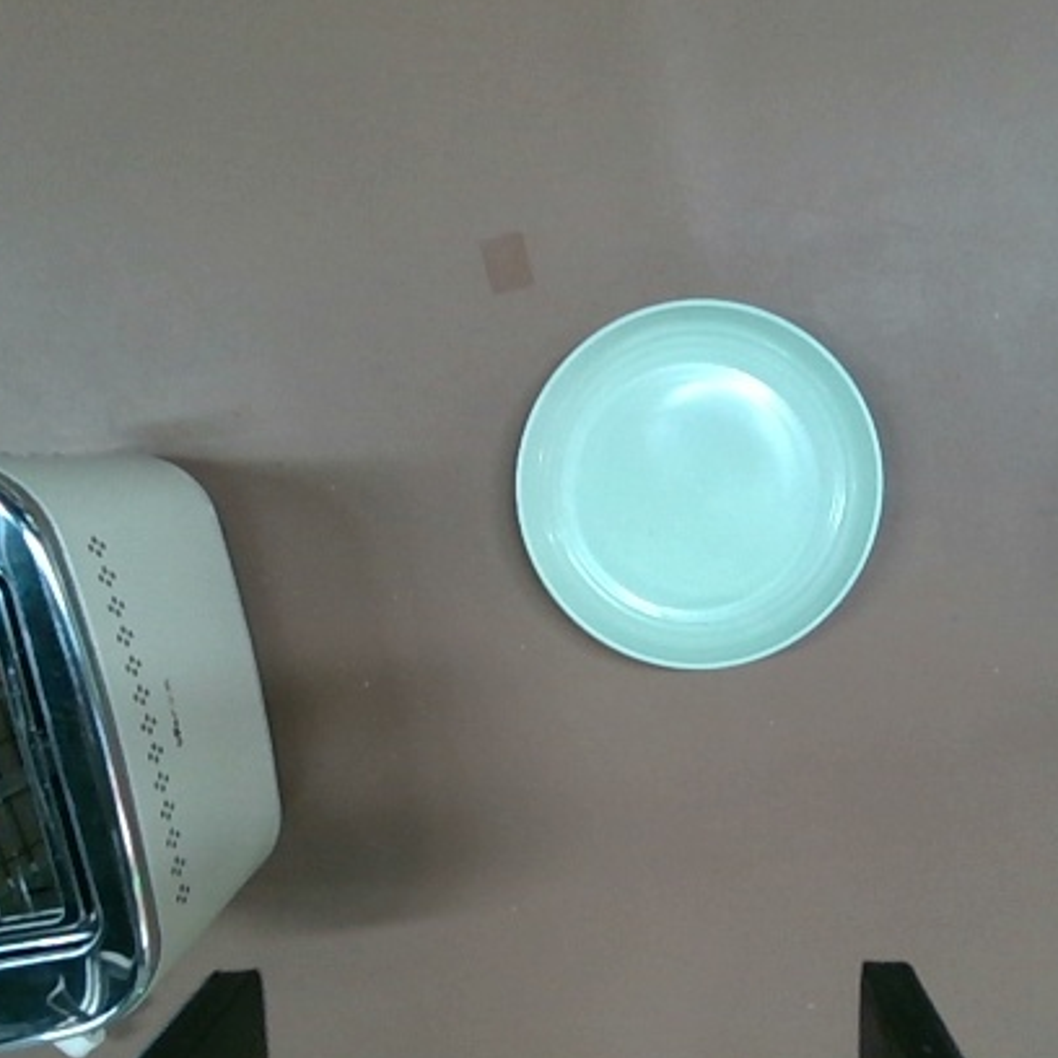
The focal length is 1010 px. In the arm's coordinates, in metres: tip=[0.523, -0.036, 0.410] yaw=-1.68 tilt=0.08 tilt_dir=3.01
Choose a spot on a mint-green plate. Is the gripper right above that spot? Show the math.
Mint-green plate: at (704, 468)
Where the gripper would land: (616, 598)
Offset right in the picture: about 0.050 m
Offset up in the picture: about 0.072 m
Picture right, in the arm's axes = (cos(yaw), sin(yaw)) = (cos(-1.68), sin(-1.68)) = (-0.109, -0.994)
Picture up, in the arm's axes = (-sin(yaw), cos(yaw)) = (0.994, -0.109)
Move = offset right * picture right + offset up * picture up = 0.050 * (-0.109, -0.994) + 0.072 * (0.994, -0.109) = (0.066, -0.058) m
New position = tip + move = (0.523, -0.036) + (0.066, -0.058) = (0.589, -0.094) m
Distance to move = sqrt(0.066^2 + (-0.058)^2) = 0.088 m
Lined up (within 0.02 m)? 0.088 >= 0.02, so no
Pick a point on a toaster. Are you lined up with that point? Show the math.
Toaster: at (40, 792)
Where the gripper would land: (616, 598)
Offset right in the picture: about -0.231 m
Offset up in the picture: about -0.047 m
Picture right, in the arm's axes = (cos(yaw), sin(yaw)) = (cos(-1.68), sin(-1.68)) = (-0.109, -0.994)
Picture up, in the arm's axes = (-sin(yaw), cos(yaw)) = (0.994, -0.109)
Move = offset right * picture right + offset up * picture up = -0.231 * (-0.109, -0.994) + (-0.047) * (0.994, -0.109) = (-0.022, 0.235) m
New position = tip + move = (0.523, -0.036) + (-0.022, 0.235) = (0.501, 0.199) m
Distance to move = sqrt((-0.022)^2 + 0.235^2) = 0.236 m
Lined up (within 0.02 m)? 0.236 >= 0.02, so no
